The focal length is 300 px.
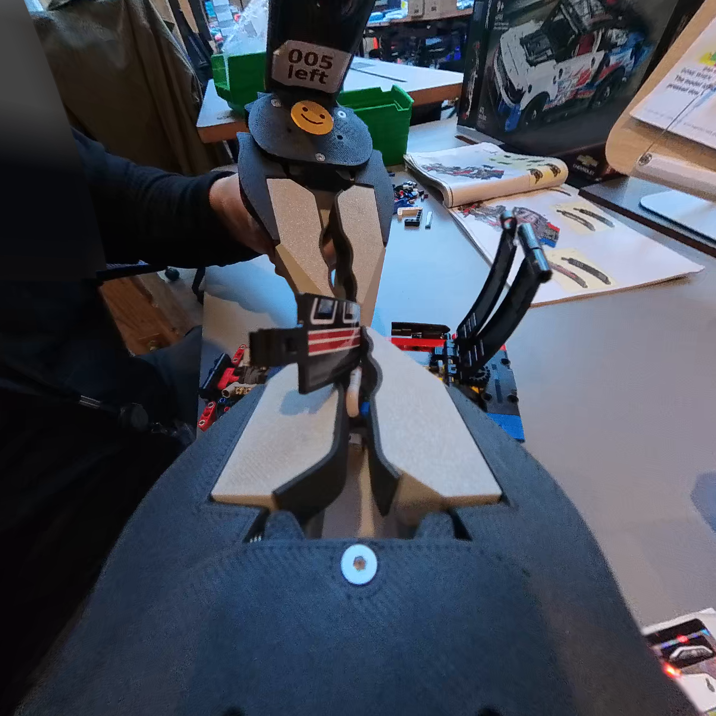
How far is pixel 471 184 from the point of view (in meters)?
0.464

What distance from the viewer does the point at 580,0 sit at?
1.464 feet

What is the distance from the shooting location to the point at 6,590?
0.213 metres

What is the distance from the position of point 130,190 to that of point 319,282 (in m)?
0.300

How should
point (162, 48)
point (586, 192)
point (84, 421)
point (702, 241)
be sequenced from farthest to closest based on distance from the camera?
point (162, 48) > point (586, 192) > point (702, 241) > point (84, 421)

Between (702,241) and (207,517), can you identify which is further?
(702,241)

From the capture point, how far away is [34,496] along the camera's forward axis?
0.719 ft

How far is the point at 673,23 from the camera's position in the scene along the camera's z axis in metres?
0.359

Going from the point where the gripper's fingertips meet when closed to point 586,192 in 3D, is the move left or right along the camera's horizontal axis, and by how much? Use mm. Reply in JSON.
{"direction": "right", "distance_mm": 363}

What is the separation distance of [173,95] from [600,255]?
1265 mm

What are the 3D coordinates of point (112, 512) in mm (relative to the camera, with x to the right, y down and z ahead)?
(-220, 138, 269)

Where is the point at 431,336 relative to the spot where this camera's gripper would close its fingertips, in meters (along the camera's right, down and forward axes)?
(0.059, -0.003, 0.086)

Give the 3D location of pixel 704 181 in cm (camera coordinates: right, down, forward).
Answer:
(35.9, -18.3, 31.2)

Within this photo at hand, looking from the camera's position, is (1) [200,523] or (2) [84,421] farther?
(2) [84,421]

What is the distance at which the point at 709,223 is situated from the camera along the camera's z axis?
38.0cm

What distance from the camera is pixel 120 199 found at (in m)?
0.315

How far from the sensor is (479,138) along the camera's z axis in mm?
691

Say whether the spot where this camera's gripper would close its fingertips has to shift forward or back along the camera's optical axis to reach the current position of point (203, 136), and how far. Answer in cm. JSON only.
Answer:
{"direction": "forward", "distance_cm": 56.5}

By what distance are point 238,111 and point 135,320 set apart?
72.4 cm

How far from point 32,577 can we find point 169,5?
5.641 metres

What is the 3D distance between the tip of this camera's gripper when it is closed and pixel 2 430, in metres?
0.256

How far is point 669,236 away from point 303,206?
0.480m

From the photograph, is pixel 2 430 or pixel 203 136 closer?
pixel 2 430

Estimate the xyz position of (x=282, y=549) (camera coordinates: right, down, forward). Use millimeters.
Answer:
(-13, 33, 52)

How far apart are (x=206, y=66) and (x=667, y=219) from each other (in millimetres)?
4512

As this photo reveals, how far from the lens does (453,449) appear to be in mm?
75

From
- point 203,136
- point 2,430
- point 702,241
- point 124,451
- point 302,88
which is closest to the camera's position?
point 302,88
